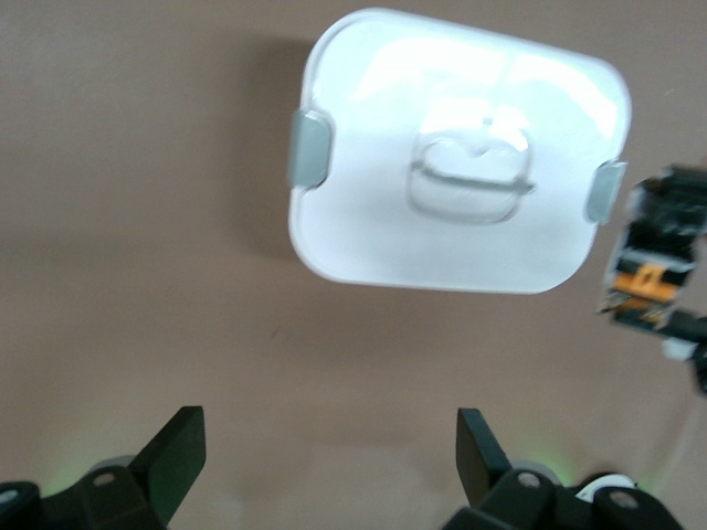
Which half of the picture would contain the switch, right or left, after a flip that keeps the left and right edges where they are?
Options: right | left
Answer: right
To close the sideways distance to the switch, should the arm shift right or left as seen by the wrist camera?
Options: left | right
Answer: right
